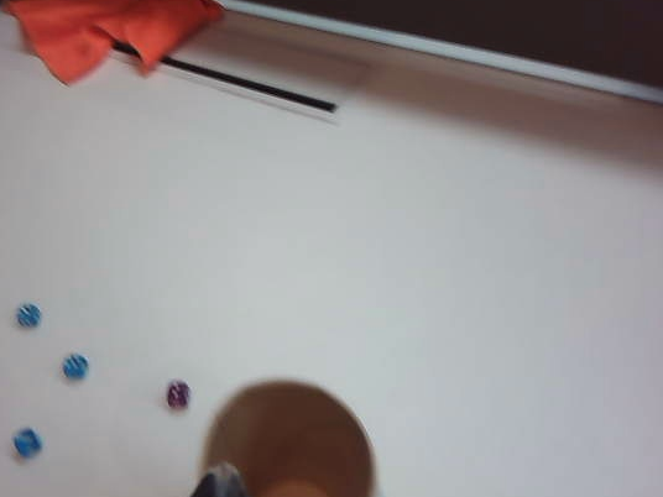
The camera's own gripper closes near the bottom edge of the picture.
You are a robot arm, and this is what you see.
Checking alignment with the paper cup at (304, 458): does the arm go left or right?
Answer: right
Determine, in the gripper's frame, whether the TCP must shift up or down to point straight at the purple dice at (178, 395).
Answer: down
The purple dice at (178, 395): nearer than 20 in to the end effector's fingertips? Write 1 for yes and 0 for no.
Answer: 1
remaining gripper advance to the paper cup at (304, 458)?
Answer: 5.2 in
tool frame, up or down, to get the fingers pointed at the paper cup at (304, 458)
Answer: down
